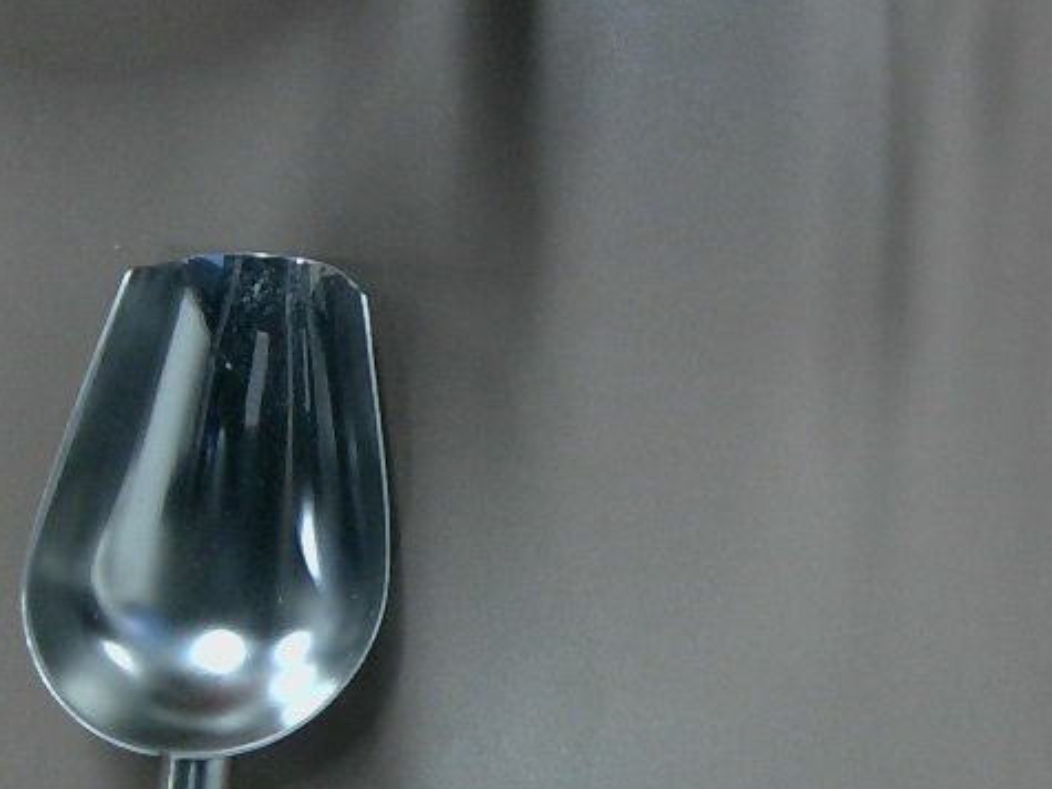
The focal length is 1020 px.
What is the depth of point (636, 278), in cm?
32.8
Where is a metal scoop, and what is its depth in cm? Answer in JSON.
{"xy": [209, 508], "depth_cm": 28.6}
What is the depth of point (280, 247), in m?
0.318
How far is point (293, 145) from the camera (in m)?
0.318
